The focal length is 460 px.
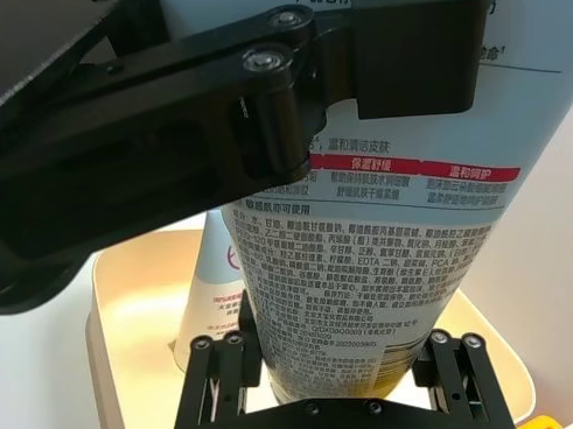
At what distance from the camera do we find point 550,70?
0.214 ft

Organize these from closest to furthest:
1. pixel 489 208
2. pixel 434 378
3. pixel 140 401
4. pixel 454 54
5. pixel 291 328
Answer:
pixel 454 54, pixel 489 208, pixel 291 328, pixel 434 378, pixel 140 401

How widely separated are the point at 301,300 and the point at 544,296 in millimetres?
371

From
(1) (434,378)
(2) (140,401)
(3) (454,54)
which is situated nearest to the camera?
(3) (454,54)

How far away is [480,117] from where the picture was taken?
0.071 meters

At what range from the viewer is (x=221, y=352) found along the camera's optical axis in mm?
147

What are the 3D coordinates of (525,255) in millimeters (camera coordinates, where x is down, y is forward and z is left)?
(38, 412, -220)

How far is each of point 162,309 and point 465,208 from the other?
0.386m

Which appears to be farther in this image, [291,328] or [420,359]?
[420,359]

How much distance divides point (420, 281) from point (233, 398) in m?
0.069

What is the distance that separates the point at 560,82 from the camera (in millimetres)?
66

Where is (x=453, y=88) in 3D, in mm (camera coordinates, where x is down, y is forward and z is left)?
(-18, 65, -24)

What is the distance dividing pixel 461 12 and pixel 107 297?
1.313ft

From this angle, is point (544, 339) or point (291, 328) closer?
point (291, 328)

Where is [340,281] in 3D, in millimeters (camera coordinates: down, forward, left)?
(15, 101, -12)

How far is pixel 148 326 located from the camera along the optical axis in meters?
0.412

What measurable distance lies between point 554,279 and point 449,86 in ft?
1.295

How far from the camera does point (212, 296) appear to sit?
1.078 feet

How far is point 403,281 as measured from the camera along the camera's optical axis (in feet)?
0.326

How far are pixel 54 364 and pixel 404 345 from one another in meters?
0.328

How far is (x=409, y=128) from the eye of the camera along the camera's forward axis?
0.074 meters

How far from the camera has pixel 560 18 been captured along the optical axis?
6.0cm

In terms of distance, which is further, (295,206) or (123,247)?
(123,247)
